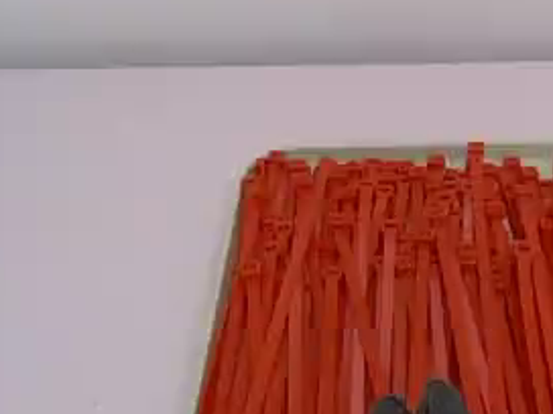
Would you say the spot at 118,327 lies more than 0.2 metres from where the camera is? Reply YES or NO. YES
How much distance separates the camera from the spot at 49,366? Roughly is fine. 0.36 metres
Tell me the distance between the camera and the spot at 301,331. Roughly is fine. 0.34 metres
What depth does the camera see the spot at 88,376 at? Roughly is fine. 0.35 metres
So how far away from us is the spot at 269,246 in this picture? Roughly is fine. 0.38 metres
